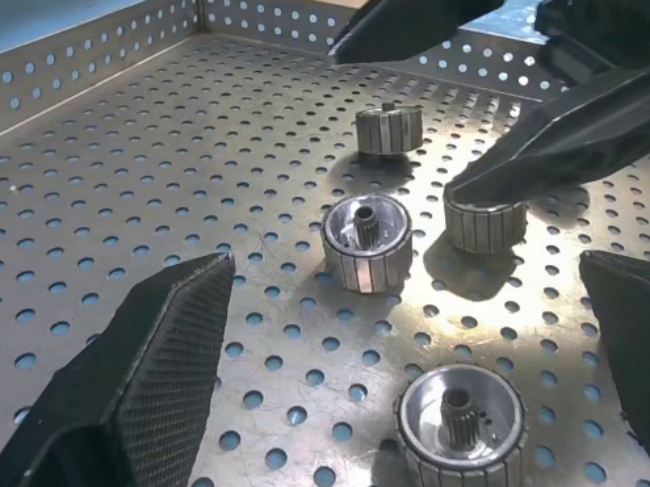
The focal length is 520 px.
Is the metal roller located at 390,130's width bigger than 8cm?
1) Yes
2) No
2)

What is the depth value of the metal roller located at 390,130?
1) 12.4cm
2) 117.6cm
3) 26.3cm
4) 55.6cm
3)

